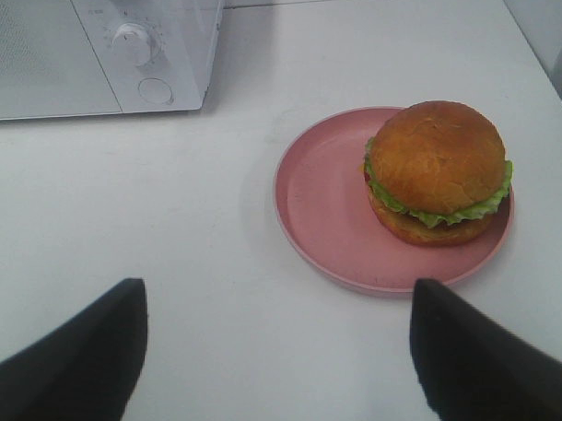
What's the depth of the spot at (551, 116) in this frame? 48.8 cm
Depth order question: does the round pink plate located at (321, 204) come after the burger located at (437, 167) going away from the camera? (yes/no) Yes
So which is further, the spot at (235, 310) or the spot at (421, 22)? The spot at (421, 22)
Depth to the spot at (275, 98), please. 54.5 cm
Using depth, how far is the burger located at (437, 167) from the round pink plate located at (321, 204)? 12.9 cm
